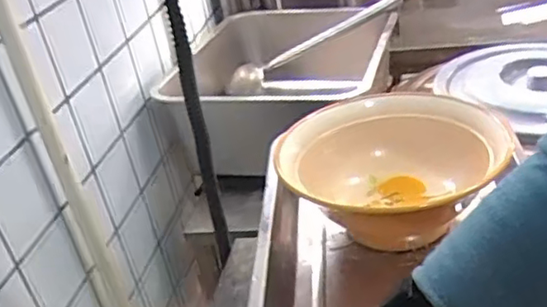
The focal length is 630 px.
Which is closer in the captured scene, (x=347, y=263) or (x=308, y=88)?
(x=347, y=263)

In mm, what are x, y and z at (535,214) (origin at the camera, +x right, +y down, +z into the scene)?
(132, 30, 301)

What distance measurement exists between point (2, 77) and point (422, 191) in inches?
17.50

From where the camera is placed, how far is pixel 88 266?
2.722 ft

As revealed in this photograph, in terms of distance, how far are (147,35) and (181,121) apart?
14.4cm

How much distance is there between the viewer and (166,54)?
109.9 cm

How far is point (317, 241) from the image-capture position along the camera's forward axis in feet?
2.00

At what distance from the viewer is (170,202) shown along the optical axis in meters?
1.04

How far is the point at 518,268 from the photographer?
12.11 inches

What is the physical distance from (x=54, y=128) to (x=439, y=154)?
45.2cm

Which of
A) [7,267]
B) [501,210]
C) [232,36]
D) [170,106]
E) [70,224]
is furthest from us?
[232,36]

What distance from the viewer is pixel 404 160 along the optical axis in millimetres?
624

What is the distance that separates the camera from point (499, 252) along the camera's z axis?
30.8cm

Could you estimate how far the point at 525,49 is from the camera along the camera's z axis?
3.611 feet

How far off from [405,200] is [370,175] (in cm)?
4.7

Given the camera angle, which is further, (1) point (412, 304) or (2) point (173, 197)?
(2) point (173, 197)

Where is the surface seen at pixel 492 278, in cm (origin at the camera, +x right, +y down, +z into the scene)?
(11.4, 6.5, 31.1)

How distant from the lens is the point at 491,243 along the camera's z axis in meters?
0.31

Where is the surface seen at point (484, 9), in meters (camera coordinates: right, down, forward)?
(0.641, -0.436, 1.887)

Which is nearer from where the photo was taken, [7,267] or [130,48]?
[7,267]

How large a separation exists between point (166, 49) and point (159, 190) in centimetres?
24.1

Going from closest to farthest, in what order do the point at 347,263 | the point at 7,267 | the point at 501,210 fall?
1. the point at 501,210
2. the point at 347,263
3. the point at 7,267

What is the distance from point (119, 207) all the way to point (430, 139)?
48.2cm
